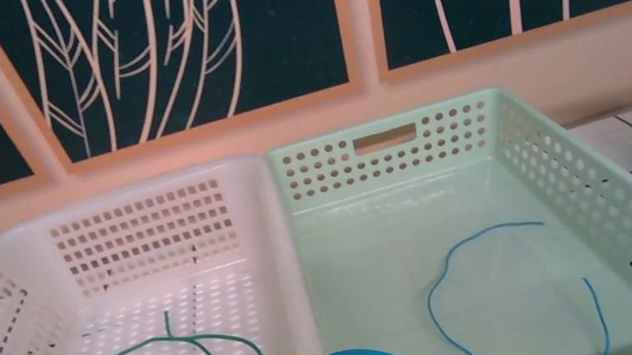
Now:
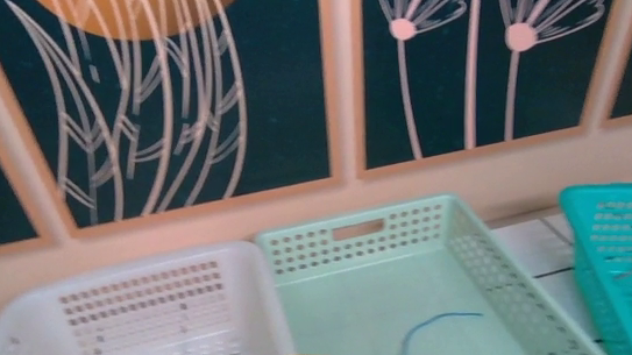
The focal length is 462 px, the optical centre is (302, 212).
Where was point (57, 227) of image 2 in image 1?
[51, 162]
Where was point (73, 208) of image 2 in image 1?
[64, 139]
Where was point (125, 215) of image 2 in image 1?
[119, 143]
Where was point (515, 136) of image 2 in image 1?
[574, 13]
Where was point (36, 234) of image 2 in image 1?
[31, 171]
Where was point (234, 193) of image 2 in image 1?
[238, 109]
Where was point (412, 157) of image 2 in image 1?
[445, 50]
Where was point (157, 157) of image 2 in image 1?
[145, 70]
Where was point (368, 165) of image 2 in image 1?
[391, 65]
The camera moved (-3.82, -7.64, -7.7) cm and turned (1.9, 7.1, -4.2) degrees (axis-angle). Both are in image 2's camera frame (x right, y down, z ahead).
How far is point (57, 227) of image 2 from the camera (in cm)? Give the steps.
In image 1: (51, 162)
Lens distortion: small
With the camera's turn undone = (51, 162) rotated by (-1.9, -7.1, 4.2) degrees = (-23, 152)
Parallax in x = -23 - 57 = -80 px
Pixels from centre = -23 - 302 = -325 px
Depth = (focal length * move right - pixels from centre * move ahead) / parallax = (462 * (-3.82) - (-325) * (-7.7)) / (-80) = (-1764.84 - 2502.5) / (-80) = -4267.34 / (-80) = 53.3 cm
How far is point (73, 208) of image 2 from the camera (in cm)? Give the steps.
In image 1: (64, 139)
Lens distortion: small
With the camera's turn undone = (64, 139) rotated by (-1.9, -7.1, 4.2) degrees = (-6, 129)
Parallax in x = -6 - 73 = -79 px
Pixels from centre = -6 - 302 = -308 px
Depth = (focal length * move right - pixels from centre * move ahead) / parallax = (462 * (-3.82) - (-308) * (-7.7)) / (-79) = (-1764.84 - 2371.6) / (-79) = -4136.44 / (-79) = 52.4 cm
